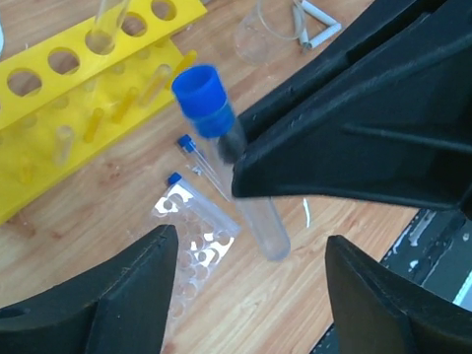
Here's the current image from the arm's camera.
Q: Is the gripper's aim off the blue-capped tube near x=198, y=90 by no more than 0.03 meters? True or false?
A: False.
